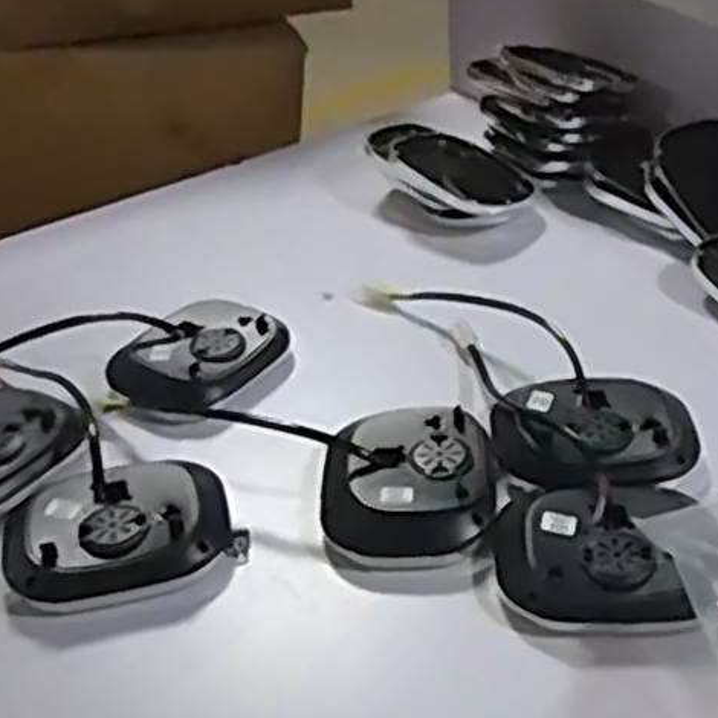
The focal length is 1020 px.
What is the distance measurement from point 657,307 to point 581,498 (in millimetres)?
297

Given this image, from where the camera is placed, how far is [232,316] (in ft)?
2.765

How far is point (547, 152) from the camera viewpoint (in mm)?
1039

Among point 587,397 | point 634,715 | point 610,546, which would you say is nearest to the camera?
point 634,715

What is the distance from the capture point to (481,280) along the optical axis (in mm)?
956

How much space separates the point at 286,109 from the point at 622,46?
0.449 metres

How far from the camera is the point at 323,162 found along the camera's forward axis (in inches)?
42.83

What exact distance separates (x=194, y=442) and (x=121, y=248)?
369 mm

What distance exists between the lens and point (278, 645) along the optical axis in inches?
23.45

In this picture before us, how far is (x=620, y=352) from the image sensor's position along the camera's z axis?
832mm

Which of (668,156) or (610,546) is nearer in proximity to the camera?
(610,546)

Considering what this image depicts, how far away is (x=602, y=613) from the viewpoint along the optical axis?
571mm

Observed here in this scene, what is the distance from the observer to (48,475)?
0.699 metres

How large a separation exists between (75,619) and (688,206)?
633mm

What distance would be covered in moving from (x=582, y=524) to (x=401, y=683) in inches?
5.76

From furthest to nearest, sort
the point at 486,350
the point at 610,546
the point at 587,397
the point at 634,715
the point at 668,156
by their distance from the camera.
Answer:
the point at 668,156 → the point at 486,350 → the point at 587,397 → the point at 610,546 → the point at 634,715

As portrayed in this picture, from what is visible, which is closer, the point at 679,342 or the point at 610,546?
the point at 610,546

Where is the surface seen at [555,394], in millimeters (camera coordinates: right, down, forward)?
(139, 27, 718)

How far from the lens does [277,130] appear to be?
1.461m

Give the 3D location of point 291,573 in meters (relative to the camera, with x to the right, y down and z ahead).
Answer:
(-0.042, 0.137, 0.642)

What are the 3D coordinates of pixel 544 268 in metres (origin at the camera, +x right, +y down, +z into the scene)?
(0.171, -0.081, 0.942)

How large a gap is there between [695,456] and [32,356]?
1.620ft
